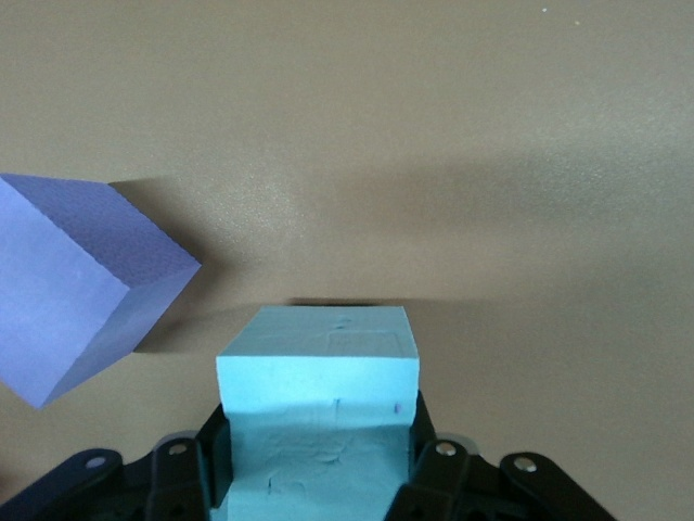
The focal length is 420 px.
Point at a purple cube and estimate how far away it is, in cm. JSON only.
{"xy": [75, 288], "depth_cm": 14.5}
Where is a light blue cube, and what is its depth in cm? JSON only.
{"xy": [320, 419], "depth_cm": 12.9}
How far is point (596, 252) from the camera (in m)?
0.19
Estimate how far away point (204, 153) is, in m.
0.19
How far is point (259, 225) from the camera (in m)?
0.20
